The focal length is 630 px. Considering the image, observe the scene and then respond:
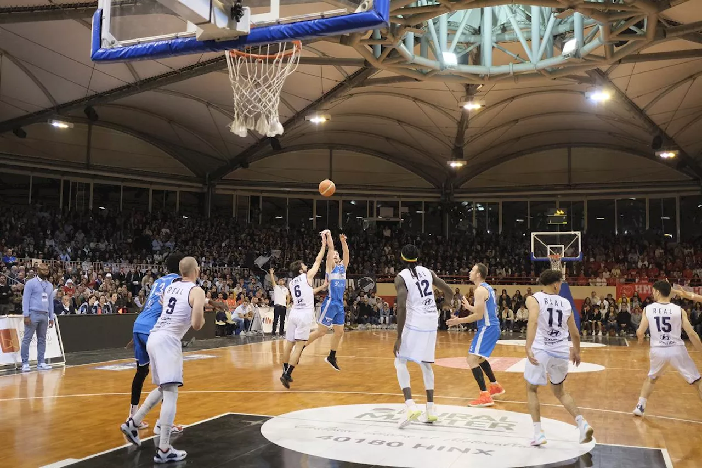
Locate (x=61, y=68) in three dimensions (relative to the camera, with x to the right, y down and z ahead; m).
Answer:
(-9.29, -5.31, 20.12)

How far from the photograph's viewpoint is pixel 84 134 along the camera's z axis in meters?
27.8

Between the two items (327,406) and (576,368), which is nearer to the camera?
(327,406)

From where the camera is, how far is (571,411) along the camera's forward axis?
594 centimetres

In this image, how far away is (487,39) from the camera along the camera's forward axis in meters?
16.0

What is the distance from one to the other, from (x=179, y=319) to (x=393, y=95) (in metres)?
19.5

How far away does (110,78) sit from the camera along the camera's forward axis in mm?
20719

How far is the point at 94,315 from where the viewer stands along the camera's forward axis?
14602 mm

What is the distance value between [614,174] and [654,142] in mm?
5344

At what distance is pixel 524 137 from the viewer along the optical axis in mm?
29672

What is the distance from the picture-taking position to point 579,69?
1582cm

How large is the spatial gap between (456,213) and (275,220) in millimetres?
9923

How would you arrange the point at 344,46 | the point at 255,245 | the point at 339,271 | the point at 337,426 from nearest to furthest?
the point at 337,426 < the point at 339,271 < the point at 344,46 < the point at 255,245

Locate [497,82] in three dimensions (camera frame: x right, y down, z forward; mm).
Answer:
(3872, -4009, 16578)

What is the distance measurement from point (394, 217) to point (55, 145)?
56.6 feet

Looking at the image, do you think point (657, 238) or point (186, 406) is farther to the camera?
point (657, 238)

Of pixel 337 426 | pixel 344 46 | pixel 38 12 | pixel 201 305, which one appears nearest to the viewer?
pixel 201 305

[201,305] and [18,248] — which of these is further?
[18,248]

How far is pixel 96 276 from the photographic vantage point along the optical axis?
20.5 meters

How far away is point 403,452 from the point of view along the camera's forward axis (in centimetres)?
553

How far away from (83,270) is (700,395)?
19720mm

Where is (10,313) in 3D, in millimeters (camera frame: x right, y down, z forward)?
(-8029, 1876, 14820)

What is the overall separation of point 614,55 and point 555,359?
11.8 m
